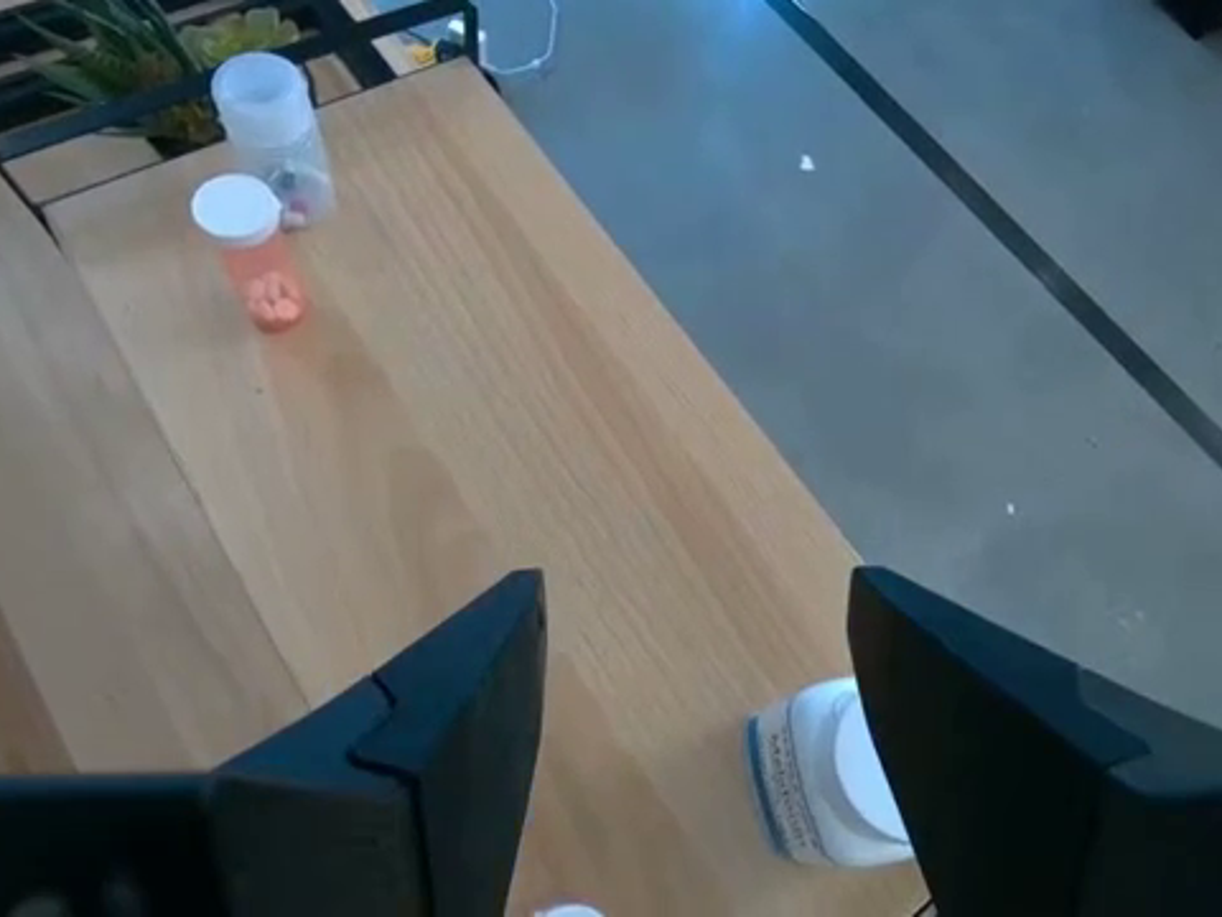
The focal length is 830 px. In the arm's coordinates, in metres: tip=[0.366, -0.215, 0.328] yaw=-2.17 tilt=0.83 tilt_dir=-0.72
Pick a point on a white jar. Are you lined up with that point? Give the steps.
White jar: at (836, 770)
Going straight down, the gripper lands at: (594, 766)
Offset right in the image ≈ 0.054 m
Offset up in the image ≈ -0.009 m
Image right, in the arm's axes = (cos(yaw), sin(yaw)) = (cos(-2.17), sin(-2.17)) = (-0.564, -0.826)
Image up, in the arm's axes = (-sin(yaw), cos(yaw)) = (0.826, -0.564)
Move = offset right · image right + offset up · image up = 0.054 · (-0.564, -0.826) + (-0.009) · (0.826, -0.564) = (-0.038, -0.040) m
New position = tip + move = (0.366, -0.215) + (-0.038, -0.040) = (0.328, -0.255) m
Distance to move = √((-0.038)² + (-0.040)²) = 0.055 m
Lined up (within 0.02 m)? 0.055 ≥ 0.02, so no
